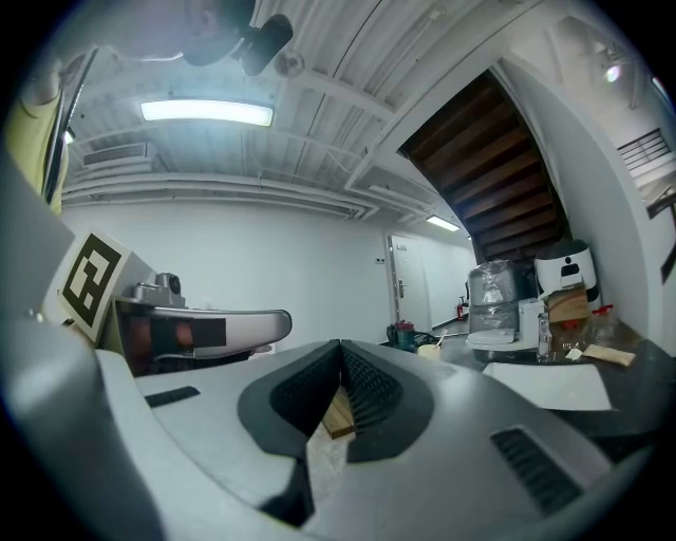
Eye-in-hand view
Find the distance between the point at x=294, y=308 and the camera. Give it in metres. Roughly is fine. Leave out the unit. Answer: 2.0
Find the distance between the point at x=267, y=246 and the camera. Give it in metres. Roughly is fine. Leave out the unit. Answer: 2.0
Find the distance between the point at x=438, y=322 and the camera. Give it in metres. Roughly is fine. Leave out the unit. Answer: 3.3
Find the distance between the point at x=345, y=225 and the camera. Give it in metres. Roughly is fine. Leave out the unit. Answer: 2.7
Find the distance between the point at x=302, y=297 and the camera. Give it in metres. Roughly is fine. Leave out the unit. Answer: 2.1
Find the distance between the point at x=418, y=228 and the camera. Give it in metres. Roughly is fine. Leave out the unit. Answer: 3.5
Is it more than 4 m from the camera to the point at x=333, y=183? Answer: Nope.
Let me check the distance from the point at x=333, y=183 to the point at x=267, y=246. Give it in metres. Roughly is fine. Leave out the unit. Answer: 1.4
